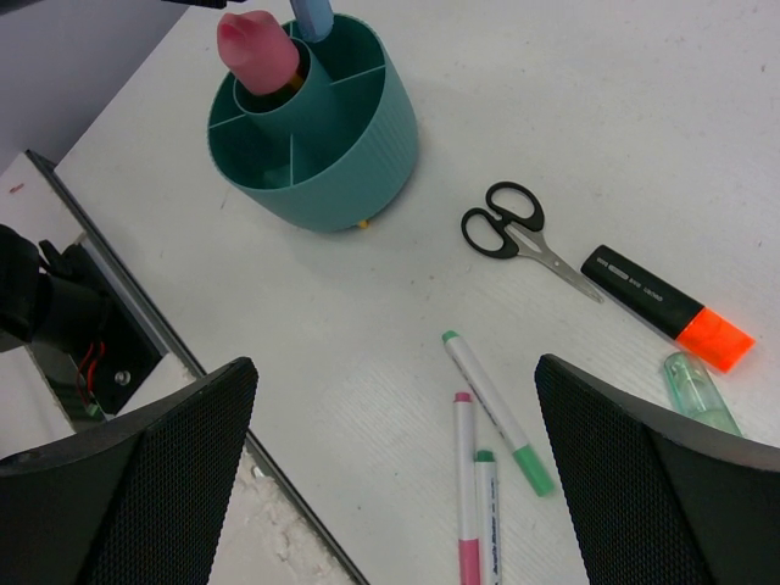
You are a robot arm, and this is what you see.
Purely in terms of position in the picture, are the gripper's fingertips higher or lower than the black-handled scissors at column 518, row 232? lower
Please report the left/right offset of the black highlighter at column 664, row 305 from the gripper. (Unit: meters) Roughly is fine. 0.16 meters to the right
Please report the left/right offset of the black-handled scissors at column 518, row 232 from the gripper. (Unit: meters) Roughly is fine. 0.09 meters to the right
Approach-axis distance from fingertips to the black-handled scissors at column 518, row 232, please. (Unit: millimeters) 182 millimeters
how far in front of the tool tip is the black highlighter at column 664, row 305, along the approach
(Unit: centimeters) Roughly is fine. 10 centimeters
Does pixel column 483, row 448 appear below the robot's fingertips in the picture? yes
